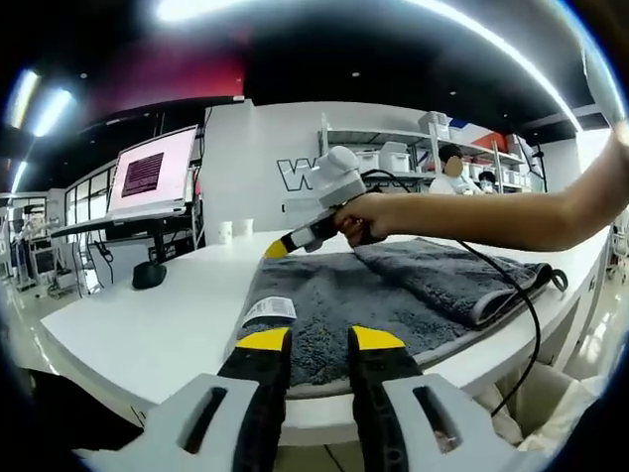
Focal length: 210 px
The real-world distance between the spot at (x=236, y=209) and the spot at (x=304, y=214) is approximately 1.0 meters.
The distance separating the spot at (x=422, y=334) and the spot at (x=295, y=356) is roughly 0.1 meters.
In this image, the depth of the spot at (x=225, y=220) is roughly 2.6 meters.
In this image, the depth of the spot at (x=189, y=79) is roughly 0.4 meters.
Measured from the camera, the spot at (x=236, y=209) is 2.6 meters away.
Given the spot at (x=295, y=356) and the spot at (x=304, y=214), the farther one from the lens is the spot at (x=304, y=214).
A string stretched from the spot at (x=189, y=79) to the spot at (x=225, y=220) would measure 2.4 meters.
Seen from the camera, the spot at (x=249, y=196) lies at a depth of 2.7 meters.
